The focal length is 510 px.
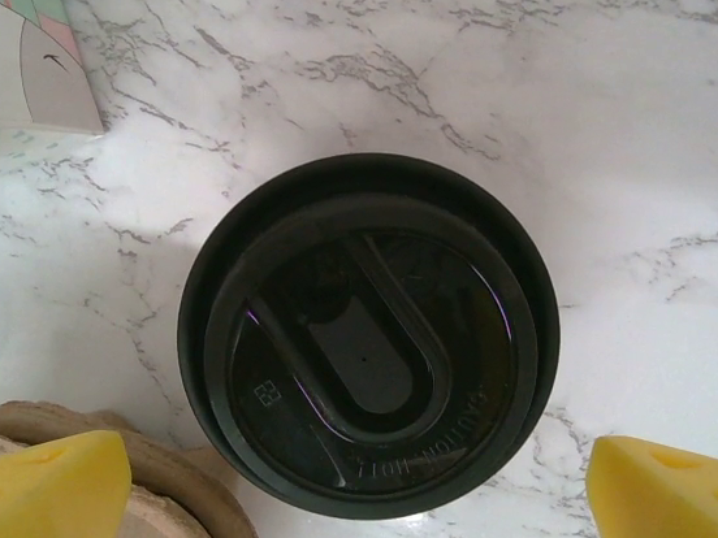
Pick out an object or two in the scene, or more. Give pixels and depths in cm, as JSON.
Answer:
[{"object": "takeout coffee", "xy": [368, 335], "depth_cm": 10.6}]

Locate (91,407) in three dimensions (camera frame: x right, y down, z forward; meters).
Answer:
(-0.099, 0.051, 0.189)

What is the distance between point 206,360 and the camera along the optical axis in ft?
0.356

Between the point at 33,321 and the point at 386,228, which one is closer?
the point at 386,228

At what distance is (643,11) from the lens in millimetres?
143

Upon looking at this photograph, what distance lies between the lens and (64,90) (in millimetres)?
152

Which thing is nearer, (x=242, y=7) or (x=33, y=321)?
(x=242, y=7)

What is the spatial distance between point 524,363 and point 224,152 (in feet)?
0.369

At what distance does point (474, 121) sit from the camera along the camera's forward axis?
0.505 feet

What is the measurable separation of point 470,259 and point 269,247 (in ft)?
0.132

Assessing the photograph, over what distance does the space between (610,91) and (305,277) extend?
0.110 m

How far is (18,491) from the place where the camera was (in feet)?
0.224

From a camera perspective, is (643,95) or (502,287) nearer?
(502,287)

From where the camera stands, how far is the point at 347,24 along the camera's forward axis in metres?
0.153

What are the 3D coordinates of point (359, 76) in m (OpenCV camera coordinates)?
(0.000, -0.059, 0.156)

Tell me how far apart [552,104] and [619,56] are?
0.074ft

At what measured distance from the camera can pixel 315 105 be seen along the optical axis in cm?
15.9

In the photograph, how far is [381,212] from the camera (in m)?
0.100
